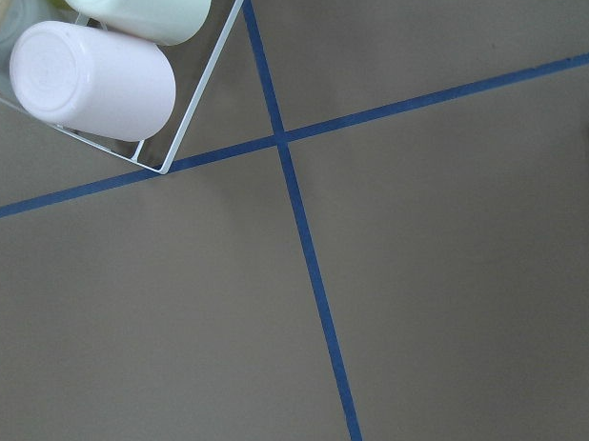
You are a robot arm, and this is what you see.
depth at point column 526, row 117 (centimetres):
39.3
point column 457, row 269 camera range (centimetres):
39.1
point column 389, row 68 range from camera (centimetres):
40.1
camera depth of point column 192, row 216 (centimetres):
40.4
